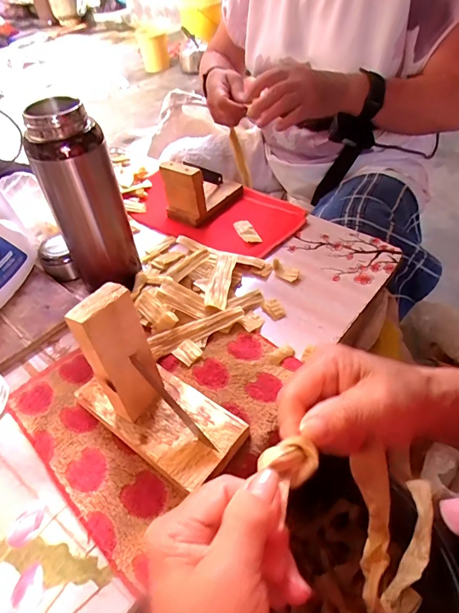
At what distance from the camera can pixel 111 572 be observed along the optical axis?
283 mm

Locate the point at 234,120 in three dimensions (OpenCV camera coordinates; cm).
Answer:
(0.8, -29.4, 63.0)

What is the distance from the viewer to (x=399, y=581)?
1.210 ft

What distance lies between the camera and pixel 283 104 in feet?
1.71

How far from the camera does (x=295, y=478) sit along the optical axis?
220mm

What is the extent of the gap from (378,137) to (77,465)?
644mm

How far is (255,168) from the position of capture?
82.6 centimetres

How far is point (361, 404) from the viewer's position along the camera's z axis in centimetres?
23.4

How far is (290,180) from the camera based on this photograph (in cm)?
80.8

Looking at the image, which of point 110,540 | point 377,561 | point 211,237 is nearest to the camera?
point 110,540

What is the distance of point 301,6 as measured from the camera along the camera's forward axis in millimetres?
644

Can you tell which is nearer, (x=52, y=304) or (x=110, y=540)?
(x=110, y=540)

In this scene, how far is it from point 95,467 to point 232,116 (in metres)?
0.53

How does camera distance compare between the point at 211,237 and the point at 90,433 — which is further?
the point at 211,237

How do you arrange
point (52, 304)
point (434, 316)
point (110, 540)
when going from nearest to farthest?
point (110, 540) → point (52, 304) → point (434, 316)

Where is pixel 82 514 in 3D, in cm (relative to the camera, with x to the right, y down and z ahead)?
(-11.4, 16.0, 30.6)

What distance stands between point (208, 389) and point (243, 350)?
5.6 centimetres

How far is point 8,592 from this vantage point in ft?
0.91

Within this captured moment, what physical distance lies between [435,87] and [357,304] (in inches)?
17.31

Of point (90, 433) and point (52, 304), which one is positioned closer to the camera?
point (90, 433)

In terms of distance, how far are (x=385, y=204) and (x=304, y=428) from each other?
47.9cm

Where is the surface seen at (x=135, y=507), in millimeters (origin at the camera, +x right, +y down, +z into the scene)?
(-73, 156, 309)

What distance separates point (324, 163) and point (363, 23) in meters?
0.22
